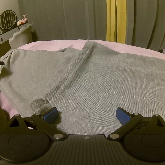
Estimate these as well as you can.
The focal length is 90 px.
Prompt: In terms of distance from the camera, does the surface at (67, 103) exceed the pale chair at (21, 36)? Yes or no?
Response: No.

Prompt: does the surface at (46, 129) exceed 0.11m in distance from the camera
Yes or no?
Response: No.

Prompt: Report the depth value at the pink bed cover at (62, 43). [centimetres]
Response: 44.9cm.

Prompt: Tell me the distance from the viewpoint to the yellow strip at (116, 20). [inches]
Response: Its depth is about 33.5in.

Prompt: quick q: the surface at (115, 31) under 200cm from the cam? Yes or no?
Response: Yes.

